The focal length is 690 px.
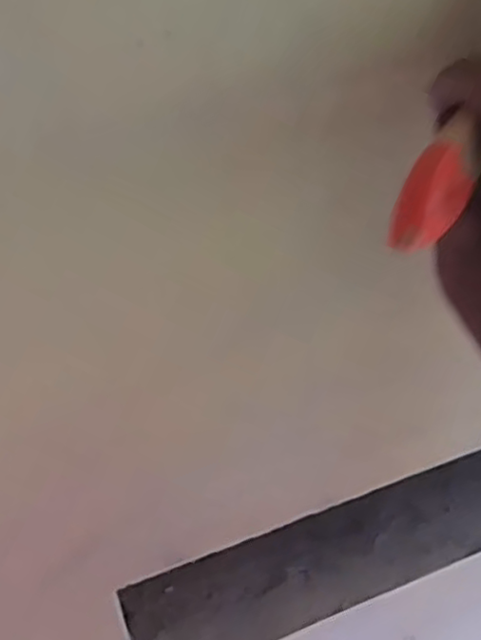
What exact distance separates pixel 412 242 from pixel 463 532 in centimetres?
41.9

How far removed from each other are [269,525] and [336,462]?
0.061 meters

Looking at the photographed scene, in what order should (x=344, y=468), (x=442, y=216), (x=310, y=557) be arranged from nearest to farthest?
(x=442, y=216)
(x=344, y=468)
(x=310, y=557)

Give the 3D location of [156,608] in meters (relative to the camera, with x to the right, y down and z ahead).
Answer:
(-0.068, 0.232, 0.541)

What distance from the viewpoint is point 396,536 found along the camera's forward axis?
0.583 meters

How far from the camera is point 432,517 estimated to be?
59.3cm

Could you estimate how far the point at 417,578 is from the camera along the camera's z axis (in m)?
0.546

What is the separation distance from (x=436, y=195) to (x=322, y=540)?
0.408 meters

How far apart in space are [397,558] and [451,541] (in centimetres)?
4.9

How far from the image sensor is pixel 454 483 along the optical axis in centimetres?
61.3

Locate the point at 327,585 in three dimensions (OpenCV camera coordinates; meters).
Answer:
(0.070, 0.215, 0.542)

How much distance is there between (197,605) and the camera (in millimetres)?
541

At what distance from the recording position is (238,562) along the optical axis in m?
0.568

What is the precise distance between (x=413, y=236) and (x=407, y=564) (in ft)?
1.316

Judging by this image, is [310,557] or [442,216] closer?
[442,216]

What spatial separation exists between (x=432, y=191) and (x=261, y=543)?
416 mm

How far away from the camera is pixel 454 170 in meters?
0.254

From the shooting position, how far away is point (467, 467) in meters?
0.617

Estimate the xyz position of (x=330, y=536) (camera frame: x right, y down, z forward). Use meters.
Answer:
(0.078, 0.187, 0.583)

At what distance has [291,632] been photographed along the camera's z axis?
519mm

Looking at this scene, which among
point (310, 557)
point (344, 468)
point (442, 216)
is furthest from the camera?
point (310, 557)
